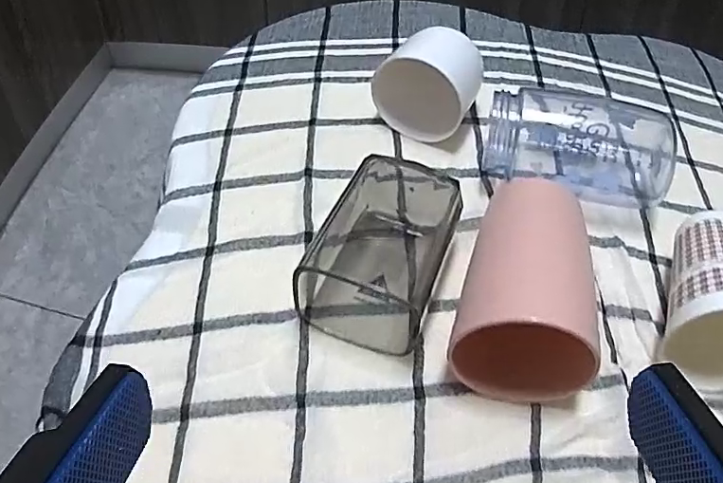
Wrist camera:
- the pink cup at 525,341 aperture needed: 6.5 centimetres.
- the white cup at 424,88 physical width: 8.3 centimetres.
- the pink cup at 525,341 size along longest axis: 11.8 centimetres.
